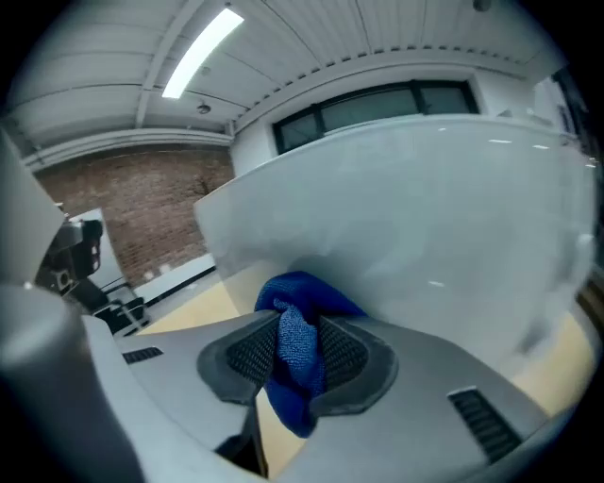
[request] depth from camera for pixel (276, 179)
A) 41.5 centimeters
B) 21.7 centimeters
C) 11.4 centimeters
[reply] C) 11.4 centimeters
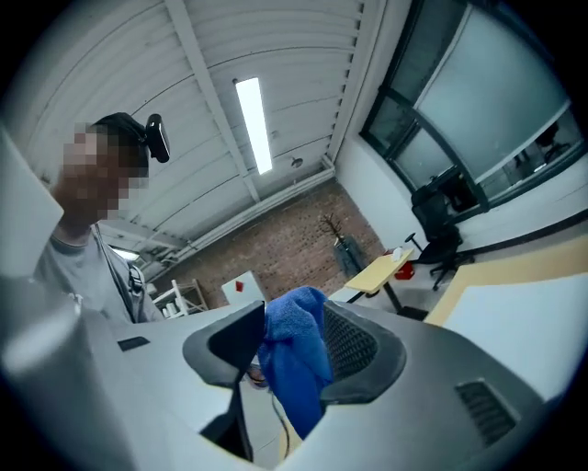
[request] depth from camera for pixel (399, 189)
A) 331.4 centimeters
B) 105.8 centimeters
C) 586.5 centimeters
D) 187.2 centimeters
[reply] D) 187.2 centimeters
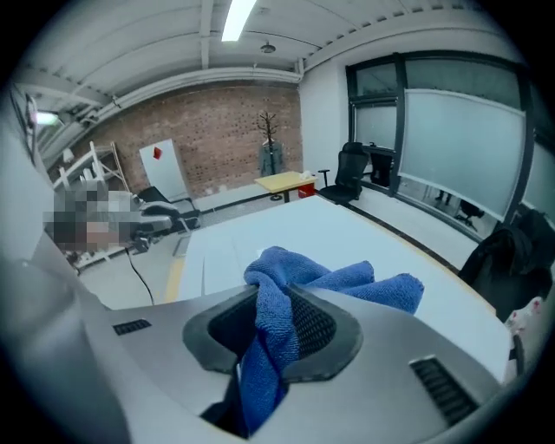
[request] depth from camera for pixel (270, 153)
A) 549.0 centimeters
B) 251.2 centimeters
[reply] B) 251.2 centimeters
